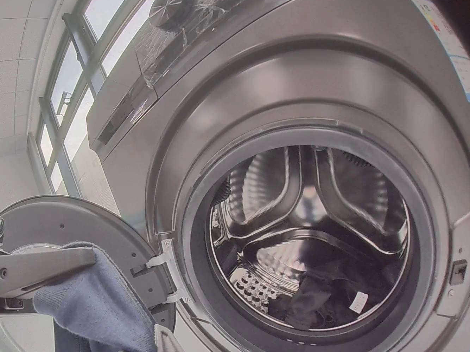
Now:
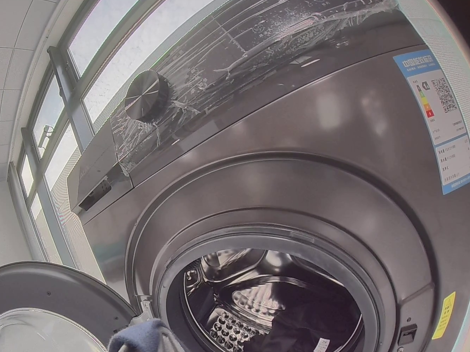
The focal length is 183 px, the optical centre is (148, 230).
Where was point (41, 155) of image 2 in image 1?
[60, 123]
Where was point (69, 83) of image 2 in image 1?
[86, 47]
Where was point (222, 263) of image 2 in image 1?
[247, 217]
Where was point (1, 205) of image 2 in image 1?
[21, 176]
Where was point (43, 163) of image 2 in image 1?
[62, 131]
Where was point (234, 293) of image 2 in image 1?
[259, 252]
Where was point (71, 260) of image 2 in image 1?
hidden
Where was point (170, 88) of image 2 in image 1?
out of view
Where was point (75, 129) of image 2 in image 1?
[94, 93]
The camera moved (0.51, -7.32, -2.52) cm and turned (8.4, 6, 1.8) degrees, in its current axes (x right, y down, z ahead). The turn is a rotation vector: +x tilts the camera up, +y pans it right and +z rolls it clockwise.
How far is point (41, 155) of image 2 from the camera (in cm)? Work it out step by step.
In image 1: (60, 123)
Lens distortion: too large to triangulate
Depth: about 230.6 cm
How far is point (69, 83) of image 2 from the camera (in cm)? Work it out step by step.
In image 1: (86, 47)
Lens distortion: too large to triangulate
Depth: about 138.6 cm
